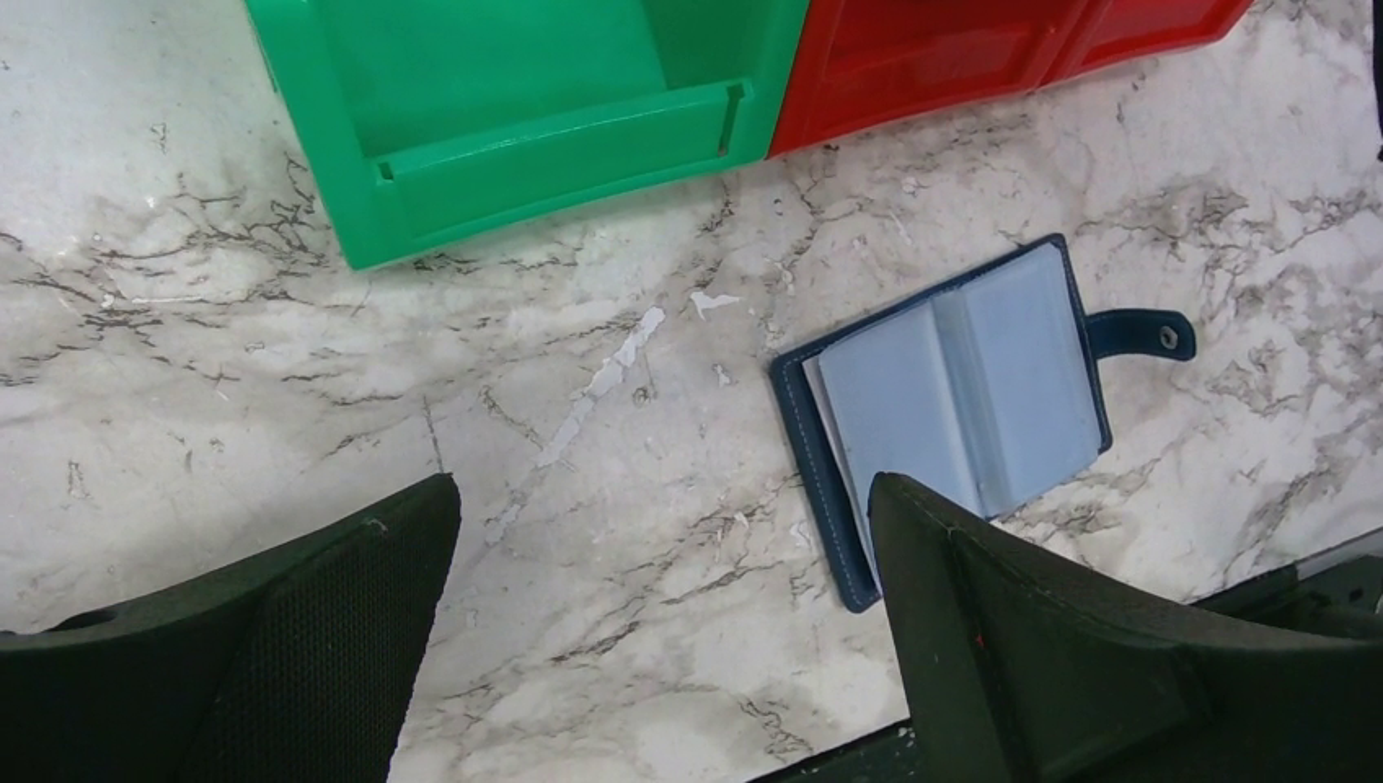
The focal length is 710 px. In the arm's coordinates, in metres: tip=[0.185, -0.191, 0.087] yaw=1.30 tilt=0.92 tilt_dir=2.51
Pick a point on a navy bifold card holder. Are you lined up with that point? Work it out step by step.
Navy bifold card holder: at (943, 395)
Spot straight below the gripper: (565, 450)
Error right in the picture ~ 0.148 m
Error up in the picture ~ 0.015 m
Picture right, in the arm's axes = (cos(yaw), sin(yaw)) = (cos(1.30), sin(1.30)) = (0.267, 0.964)
Picture up, in the arm's axes = (-sin(yaw), cos(yaw)) = (-0.964, 0.267)
Move = error right * picture right + error up * picture up = 0.148 * (0.267, 0.964) + 0.015 * (-0.964, 0.267) = (0.025, 0.147) m
New position = tip + move = (0.185, -0.191) + (0.025, 0.147) = (0.210, -0.044) m
Distance to move = sqrt(0.025**2 + 0.147**2) = 0.149 m
Lined up (within 0.02 m)? 0.149 >= 0.02, so no
